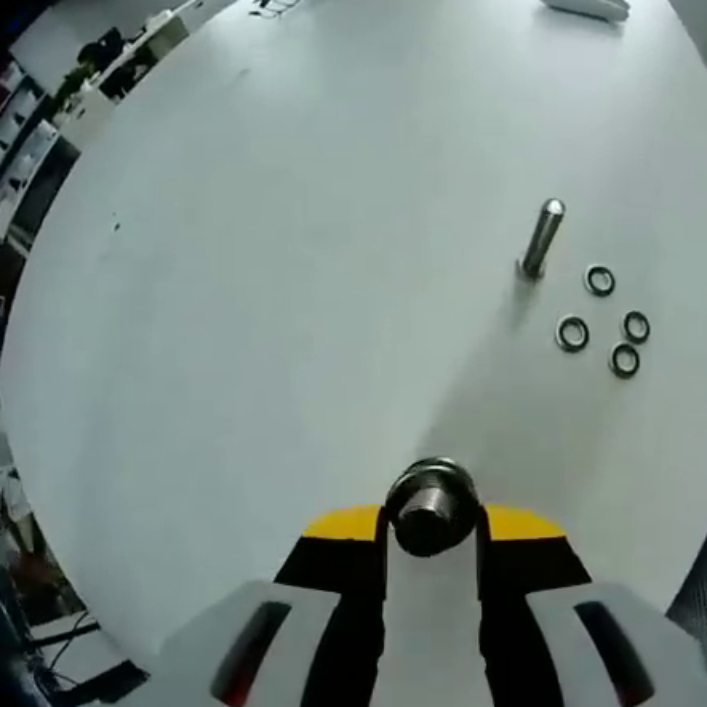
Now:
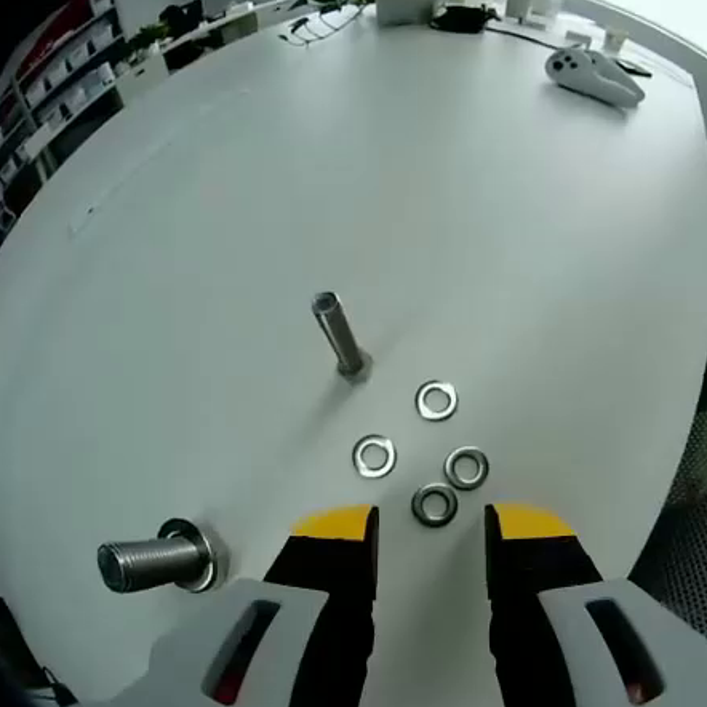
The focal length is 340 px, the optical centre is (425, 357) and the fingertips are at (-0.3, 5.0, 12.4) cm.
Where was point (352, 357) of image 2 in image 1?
[542, 255]
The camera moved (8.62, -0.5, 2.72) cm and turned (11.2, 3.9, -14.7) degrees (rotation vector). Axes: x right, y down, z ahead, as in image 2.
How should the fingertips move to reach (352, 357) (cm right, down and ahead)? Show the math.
Same point in image 1: (542, 255)
Lens distortion: small
With the camera's turn undone = (542, 255) rotated by (-11.2, -3.9, 14.7) degrees = (526, 353)
Disparity in x = 526 - 352 = 174 px
Pixels from centre = 526 - 425 = 101 px
Depth = (focal length * move right - pixels from centre * move ahead) / disparity = (340 * 8.62 - 101 * 2.72) / 174 = (2930.8 - 274.72) / 174 = 2656.08 / 174 = 15.3 cm
Right of the camera = (x - centre x) * depth / focal length = (352 - 425) * 15.3 / 340 = -3.3 cm
Down from the camera = (y - centre y) * depth / focal length = (357 - 357) * 15.3 / 340 = 0.0 cm
Offset = (right, down, depth) - fingertips = (-3.3, 0.0, 15.3) - (-0.3, 5.0, 12.4) = (-3.0, -5.0, 2.9) cm
Between the fingers? no
